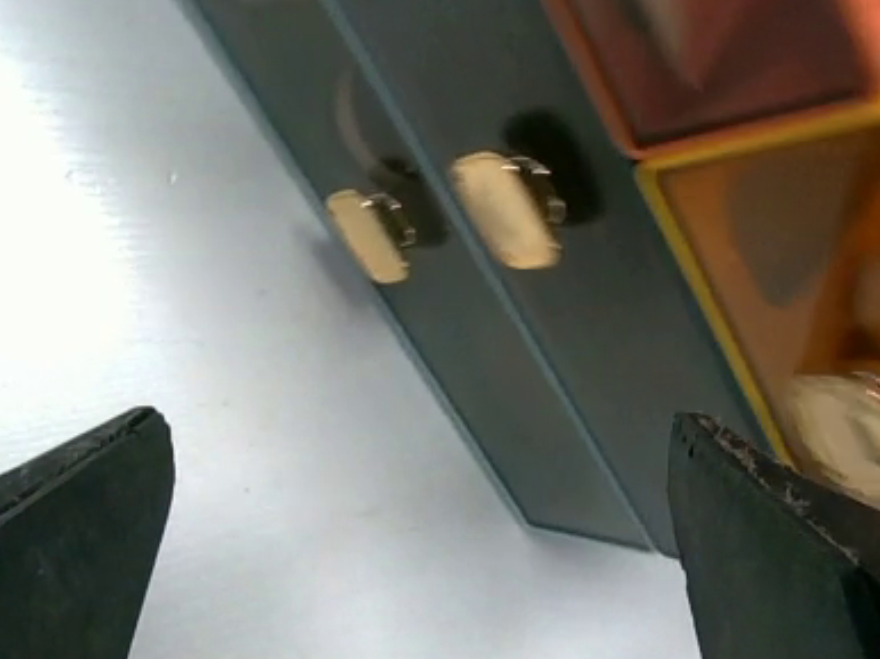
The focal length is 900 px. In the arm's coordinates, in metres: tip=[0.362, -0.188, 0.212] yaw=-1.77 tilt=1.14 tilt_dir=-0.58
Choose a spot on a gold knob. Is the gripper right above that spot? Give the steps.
Gold knob: pixel (507, 197)
Going straight down, the gripper lands at: (78, 434)
Offset right in the image ≈ 0.077 m
Offset up in the image ≈ 0.067 m
Image right, in the arm's axes = (cos(yaw), sin(yaw)) = (cos(-1.77), sin(-1.77)) = (-0.198, -0.980)
Image up, in the arm's axes = (-sin(yaw), cos(yaw)) = (0.980, -0.198)
Move = offset right * image right + offset up * image up = 0.077 * (-0.198, -0.980) + 0.067 * (0.980, -0.198) = (0.050, -0.089) m
New position = tip + move = (0.362, -0.188) + (0.050, -0.089) = (0.412, -0.277) m
Length of the move = sqrt(0.050^2 + (-0.089)^2) = 0.102 m
Lined up (within 0.02 m)? 0.102 >= 0.02, so no
